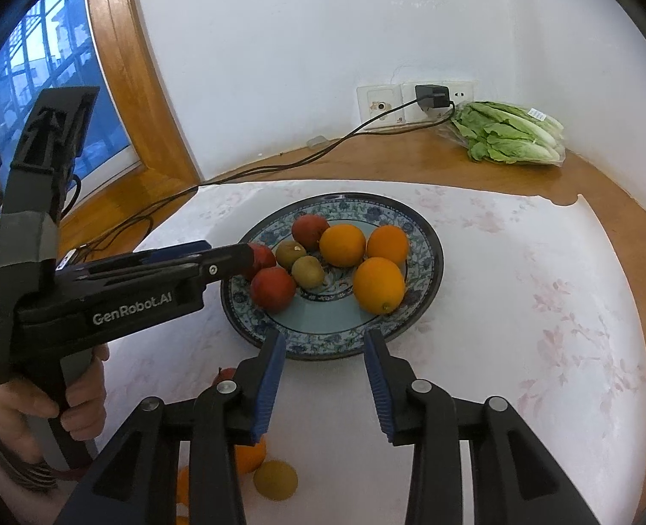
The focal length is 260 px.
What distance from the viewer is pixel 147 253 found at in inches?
6.20

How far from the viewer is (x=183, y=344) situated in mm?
190

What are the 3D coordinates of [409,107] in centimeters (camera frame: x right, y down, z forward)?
(17.1, -31.0, 43.7)

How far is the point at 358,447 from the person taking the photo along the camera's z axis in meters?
0.117

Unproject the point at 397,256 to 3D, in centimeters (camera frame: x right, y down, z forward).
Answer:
(5.2, -0.4, 17.7)

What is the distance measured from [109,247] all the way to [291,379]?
467 mm

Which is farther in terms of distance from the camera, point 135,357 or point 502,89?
point 502,89

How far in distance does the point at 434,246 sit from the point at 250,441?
6.95 inches

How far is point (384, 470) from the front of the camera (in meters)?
0.104

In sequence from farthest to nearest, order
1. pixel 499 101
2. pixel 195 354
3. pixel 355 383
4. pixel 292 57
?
pixel 499 101
pixel 292 57
pixel 195 354
pixel 355 383

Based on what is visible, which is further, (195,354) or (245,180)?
(245,180)

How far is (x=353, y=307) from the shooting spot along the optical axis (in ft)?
0.592

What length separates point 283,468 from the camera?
0.103m

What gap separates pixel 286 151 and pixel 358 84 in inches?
7.50

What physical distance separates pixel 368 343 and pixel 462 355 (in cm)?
7.6

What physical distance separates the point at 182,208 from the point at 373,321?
371 mm

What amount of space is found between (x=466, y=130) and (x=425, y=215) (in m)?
0.219

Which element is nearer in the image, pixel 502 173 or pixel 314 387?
pixel 314 387

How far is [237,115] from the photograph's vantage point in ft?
1.333

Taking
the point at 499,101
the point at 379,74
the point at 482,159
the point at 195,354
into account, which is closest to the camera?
the point at 195,354

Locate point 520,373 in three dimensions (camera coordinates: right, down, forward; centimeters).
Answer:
(12.2, 6.8, 11.7)

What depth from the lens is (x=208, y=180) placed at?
471mm

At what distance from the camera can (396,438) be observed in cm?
6.2
